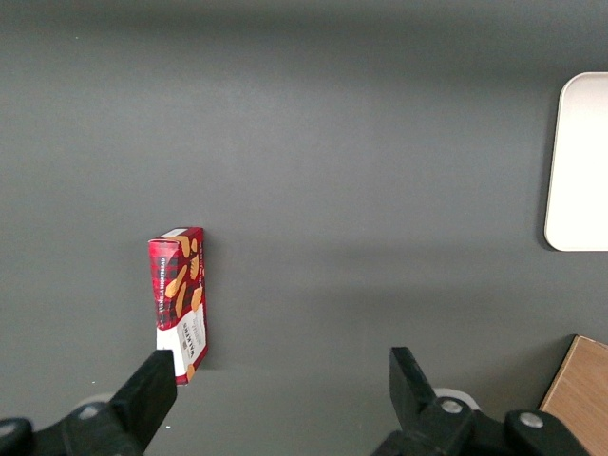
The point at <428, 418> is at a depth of 9.2 cm.
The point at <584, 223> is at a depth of 55.0 cm.
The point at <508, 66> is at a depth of 51.3 cm.
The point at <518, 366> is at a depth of 58.3 cm.
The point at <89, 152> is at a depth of 52.2 cm.
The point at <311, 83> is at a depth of 51.2 cm.
